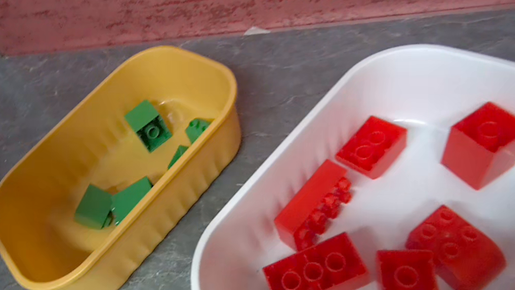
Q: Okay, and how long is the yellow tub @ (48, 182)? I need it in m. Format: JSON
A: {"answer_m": 0.244}
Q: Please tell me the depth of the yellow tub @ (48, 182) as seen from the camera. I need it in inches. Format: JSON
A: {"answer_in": 14.7}
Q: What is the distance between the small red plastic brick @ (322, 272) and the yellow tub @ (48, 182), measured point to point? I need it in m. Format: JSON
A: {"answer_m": 0.292}
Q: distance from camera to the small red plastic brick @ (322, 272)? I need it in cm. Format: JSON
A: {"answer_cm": 23.4}
